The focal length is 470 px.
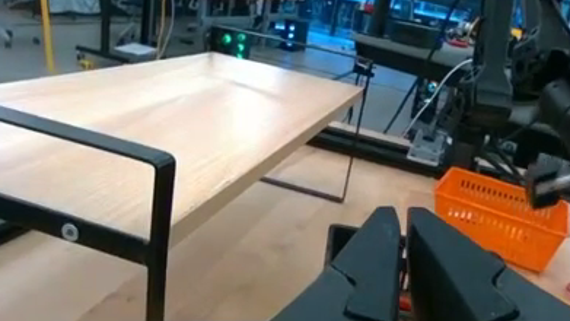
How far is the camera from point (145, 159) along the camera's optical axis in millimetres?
175

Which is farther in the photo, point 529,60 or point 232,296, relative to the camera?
point 529,60

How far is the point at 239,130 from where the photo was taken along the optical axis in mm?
328

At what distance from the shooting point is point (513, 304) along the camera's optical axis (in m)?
0.06

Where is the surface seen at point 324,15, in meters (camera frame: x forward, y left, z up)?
(4.531, -0.389, 1.410)

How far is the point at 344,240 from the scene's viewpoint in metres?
0.41

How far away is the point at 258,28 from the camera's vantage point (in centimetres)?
468.0

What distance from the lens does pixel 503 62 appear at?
65.0 cm

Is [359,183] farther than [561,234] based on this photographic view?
Yes

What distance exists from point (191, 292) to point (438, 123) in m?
0.50

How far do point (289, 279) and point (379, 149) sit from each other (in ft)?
1.25

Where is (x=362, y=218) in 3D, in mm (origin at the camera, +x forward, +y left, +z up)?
(556, -93, -68)

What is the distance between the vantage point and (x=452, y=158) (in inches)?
27.55

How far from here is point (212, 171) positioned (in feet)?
0.84

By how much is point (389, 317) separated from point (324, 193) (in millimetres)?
540

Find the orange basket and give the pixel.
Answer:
[499,212]

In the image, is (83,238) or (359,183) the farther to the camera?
(359,183)

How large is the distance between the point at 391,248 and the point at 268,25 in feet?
15.62
